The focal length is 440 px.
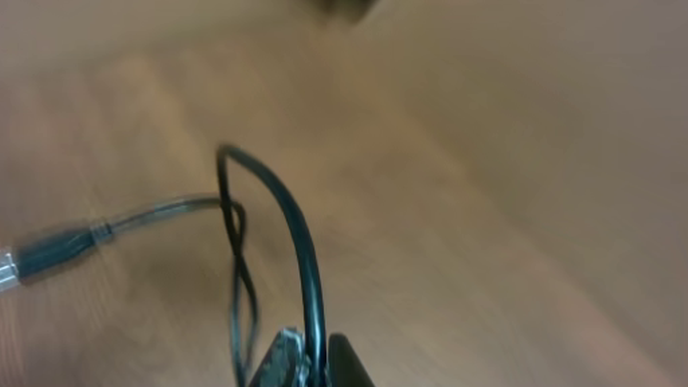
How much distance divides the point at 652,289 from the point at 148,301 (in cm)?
62.3

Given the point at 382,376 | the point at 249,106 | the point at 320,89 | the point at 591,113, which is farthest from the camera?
the point at 320,89

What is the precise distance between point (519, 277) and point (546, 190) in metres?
0.134

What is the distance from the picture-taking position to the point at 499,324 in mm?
568

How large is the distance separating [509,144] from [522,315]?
0.249 metres

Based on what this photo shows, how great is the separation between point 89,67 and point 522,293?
792mm

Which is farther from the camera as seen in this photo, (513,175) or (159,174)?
(513,175)

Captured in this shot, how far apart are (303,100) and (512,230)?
1.350ft

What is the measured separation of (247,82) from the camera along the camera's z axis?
0.786 meters

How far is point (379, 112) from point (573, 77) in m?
0.325

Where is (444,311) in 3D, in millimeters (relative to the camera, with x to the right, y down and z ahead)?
(128, 151, 565)

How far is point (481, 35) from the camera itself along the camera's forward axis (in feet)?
2.109

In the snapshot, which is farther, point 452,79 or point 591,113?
point 452,79

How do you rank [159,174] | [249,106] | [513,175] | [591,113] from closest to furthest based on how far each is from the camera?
[591,113], [159,174], [513,175], [249,106]

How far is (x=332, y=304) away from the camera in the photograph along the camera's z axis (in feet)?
1.789

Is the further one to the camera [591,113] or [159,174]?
[159,174]

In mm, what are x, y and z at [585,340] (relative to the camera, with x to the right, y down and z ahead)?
(310, 190, 574)

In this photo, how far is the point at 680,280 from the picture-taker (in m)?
0.532

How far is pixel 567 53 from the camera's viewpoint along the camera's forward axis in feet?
1.801

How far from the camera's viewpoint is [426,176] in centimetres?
71.1

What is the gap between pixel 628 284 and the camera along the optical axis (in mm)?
588

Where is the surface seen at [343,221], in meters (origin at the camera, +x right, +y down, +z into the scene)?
(-0.002, 0.039, 0.627)

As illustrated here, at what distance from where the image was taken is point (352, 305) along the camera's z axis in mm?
548
